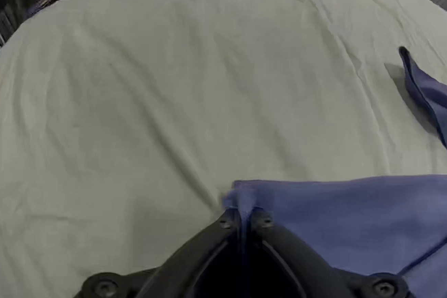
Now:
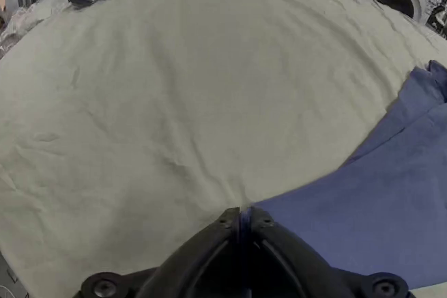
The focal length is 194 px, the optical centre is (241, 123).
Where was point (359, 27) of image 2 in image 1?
[196, 30]
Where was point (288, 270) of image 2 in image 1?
on the gripper
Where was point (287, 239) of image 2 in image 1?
on the gripper
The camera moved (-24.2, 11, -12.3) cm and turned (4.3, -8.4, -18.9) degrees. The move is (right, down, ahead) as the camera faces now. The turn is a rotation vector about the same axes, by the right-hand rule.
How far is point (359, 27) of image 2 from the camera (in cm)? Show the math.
Match in image 1: (196, 30)
Lens distortion: too large to triangulate
Depth ≈ 33.7 cm
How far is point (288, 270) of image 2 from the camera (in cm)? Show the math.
Match in image 1: it moves with the camera, so can't triangulate
Depth ≈ 7.4 cm
